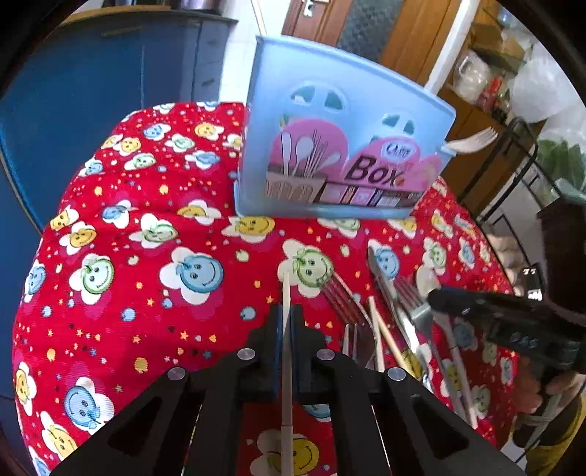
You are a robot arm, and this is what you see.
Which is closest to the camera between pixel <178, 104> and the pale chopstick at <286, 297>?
The pale chopstick at <286, 297>.

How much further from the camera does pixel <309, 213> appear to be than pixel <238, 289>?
4.8 cm.

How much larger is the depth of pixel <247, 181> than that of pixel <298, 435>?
6.3 cm.

